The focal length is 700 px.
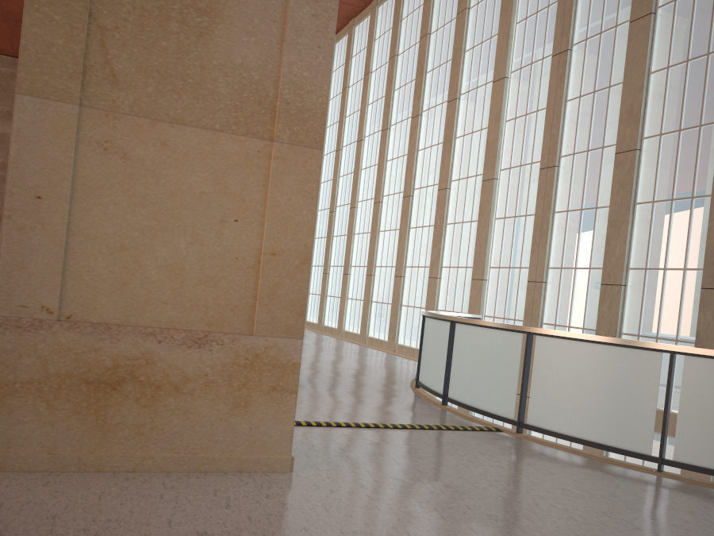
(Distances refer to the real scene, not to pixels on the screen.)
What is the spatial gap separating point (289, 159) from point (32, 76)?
8.40 ft

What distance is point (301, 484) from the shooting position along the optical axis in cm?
712

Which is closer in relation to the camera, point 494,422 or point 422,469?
point 422,469

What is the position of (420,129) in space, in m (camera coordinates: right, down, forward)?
(2.75, -5.96, 30.54)

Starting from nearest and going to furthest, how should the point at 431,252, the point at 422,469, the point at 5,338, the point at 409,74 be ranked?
the point at 5,338, the point at 422,469, the point at 431,252, the point at 409,74

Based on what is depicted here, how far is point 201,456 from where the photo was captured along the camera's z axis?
23.7 feet

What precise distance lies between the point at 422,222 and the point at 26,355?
23.7 metres

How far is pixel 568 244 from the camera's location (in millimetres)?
20427

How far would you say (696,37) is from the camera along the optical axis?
17.0m

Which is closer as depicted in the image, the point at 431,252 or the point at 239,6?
the point at 239,6

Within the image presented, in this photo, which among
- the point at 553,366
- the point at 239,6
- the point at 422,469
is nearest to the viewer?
the point at 239,6

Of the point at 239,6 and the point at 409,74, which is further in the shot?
the point at 409,74

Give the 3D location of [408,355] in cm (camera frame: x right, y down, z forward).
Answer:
(216, 362, 2896)

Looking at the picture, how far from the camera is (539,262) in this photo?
21.4m

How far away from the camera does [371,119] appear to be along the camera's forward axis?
36183 mm

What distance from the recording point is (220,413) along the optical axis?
730cm

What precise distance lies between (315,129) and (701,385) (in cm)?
610

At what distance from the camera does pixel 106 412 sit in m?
6.89

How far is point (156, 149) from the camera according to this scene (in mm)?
7095

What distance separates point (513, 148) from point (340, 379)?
11.5 meters

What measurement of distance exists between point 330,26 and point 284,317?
3179mm

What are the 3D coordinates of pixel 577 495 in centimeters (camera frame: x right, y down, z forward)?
(249, 257, 780)

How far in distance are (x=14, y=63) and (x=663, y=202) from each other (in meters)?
52.8
